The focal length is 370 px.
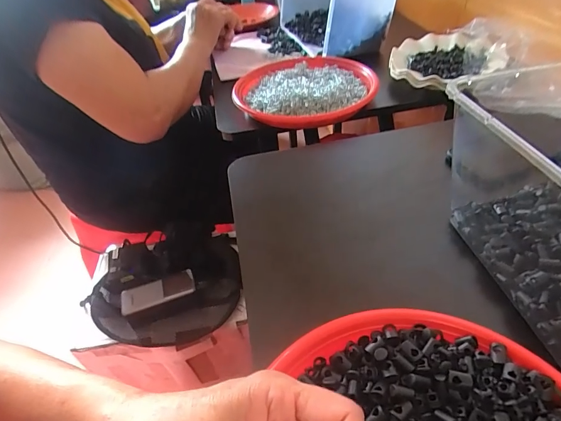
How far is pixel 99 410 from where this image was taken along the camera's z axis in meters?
0.20

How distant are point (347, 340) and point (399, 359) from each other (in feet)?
0.14

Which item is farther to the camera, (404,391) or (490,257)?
(490,257)

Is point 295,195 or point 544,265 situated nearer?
point 544,265

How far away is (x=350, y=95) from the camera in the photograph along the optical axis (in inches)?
23.87

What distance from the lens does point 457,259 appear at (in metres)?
0.39

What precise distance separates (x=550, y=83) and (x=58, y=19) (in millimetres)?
719

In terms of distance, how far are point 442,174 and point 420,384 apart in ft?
0.96

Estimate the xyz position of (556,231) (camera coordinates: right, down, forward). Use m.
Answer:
(0.248, 0.019, 0.330)

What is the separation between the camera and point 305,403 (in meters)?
0.18

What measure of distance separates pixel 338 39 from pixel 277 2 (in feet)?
1.27

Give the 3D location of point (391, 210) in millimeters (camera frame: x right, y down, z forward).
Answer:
(131, 0, 437)

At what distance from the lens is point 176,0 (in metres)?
1.34

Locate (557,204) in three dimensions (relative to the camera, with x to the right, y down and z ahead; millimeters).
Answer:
(264, -6, 350)

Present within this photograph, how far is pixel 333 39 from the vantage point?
0.80 meters

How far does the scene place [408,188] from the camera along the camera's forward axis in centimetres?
46.8

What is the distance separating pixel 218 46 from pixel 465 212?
0.72 meters

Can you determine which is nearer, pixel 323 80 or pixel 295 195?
pixel 295 195

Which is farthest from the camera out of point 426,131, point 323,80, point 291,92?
point 323,80

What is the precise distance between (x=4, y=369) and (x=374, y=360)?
0.26 meters

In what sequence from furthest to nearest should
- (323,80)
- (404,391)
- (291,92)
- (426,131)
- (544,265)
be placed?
(323,80) → (291,92) → (426,131) → (544,265) → (404,391)

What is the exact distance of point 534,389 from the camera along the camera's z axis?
0.24m

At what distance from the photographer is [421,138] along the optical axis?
514 millimetres
